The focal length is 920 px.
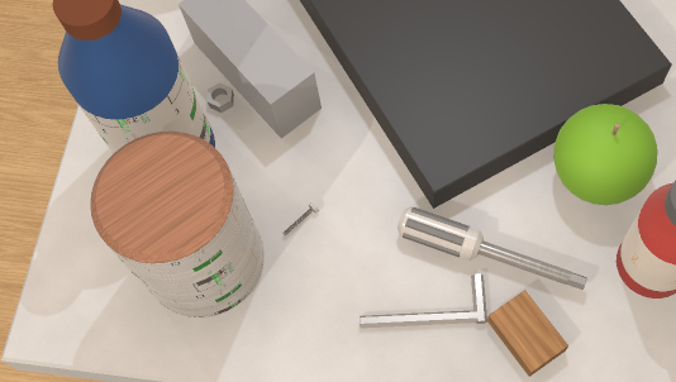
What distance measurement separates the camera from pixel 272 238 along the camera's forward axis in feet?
1.910

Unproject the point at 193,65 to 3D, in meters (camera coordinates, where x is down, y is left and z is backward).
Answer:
(-0.086, 0.099, -0.637)

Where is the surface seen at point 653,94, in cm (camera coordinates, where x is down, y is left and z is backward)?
(-6.4, -20.9, -60.0)

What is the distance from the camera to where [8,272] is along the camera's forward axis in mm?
1240

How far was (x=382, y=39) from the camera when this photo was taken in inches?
23.74

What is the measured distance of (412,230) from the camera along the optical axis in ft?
1.831

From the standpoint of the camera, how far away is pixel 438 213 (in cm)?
58.0

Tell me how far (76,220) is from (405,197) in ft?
0.689

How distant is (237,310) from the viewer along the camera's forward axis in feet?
1.856

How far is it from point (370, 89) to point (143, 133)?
147 millimetres

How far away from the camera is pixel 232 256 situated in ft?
1.663

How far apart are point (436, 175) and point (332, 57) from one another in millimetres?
125

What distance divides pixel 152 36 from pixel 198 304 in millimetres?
154

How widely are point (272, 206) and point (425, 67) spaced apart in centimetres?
13.3

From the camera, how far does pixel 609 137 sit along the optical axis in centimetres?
52.8

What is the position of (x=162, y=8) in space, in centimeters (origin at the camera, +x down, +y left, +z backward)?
(-12.9, 12.3, -65.8)

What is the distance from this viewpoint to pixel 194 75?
63.4 centimetres
